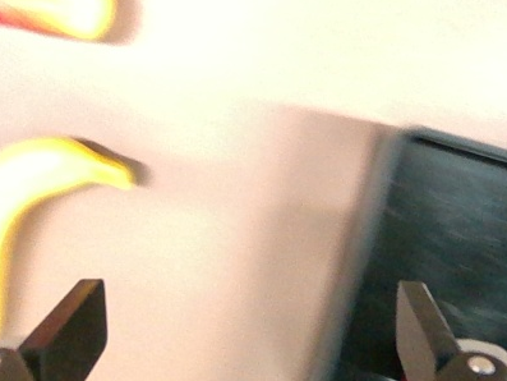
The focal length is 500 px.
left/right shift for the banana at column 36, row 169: left 15.1 cm
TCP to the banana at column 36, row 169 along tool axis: 16.1 cm
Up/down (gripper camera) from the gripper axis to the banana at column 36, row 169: up
